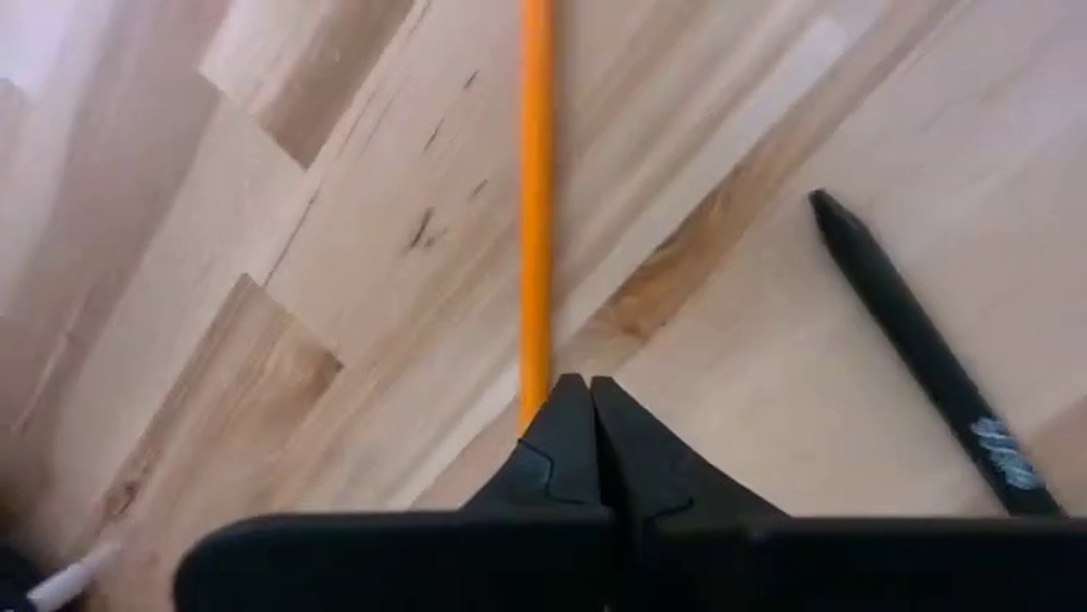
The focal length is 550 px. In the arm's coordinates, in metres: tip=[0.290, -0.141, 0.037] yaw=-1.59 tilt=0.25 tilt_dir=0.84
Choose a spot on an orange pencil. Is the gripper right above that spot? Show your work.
Orange pencil: at (537, 70)
Going straight down, the gripper lands at: (613, 356)
Gap right in the image ≈ -0.018 m
Gap up in the image ≈ 0.072 m
Image right, in the arm's axes = (cos(yaw), sin(yaw)) = (cos(-1.59), sin(-1.59)) = (-0.019, -1.000)
Image up, in the arm's axes = (-sin(yaw), cos(yaw)) = (1.000, -0.019)
Move = gap right × image right + gap up × image up = -0.018 × (-0.019, -1.000) + 0.072 × (1.000, -0.019) = (0.072, 0.017) m
Goal = tip + move = (0.290, -0.141) + (0.072, 0.017) = (0.362, -0.124) m
Distance to move = √(0.072² + 0.017²) = 0.074 m
Lined up (within 0.02 m)? 0.074 ≥ 0.02, so no
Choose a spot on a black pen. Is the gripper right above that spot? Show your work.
Black pen: at (991, 444)
Going straight down, the gripper lands at: (613, 356)
Gap right in the image ≈ 0.088 m
Gap up in the image ≈ -0.015 m
Image right, in the arm's axes = (cos(yaw), sin(yaw)) = (cos(-1.59), sin(-1.59)) = (-0.019, -1.000)
Image up, in the arm's axes = (-sin(yaw), cos(yaw)) = (1.000, -0.019)
Move = gap right × image right + gap up × image up = 0.088 × (-0.019, -1.000) + (-0.015) × (1.000, -0.019) = (-0.017, -0.088) m
Goal = tip + move = (0.290, -0.141) + (-0.017, -0.088) = (0.273, -0.229) m
Distance to move = √((-0.017)² + (-0.088)²) = 0.090 m
Lined up (within 0.02 m)? 0.090 ≥ 0.02, so no
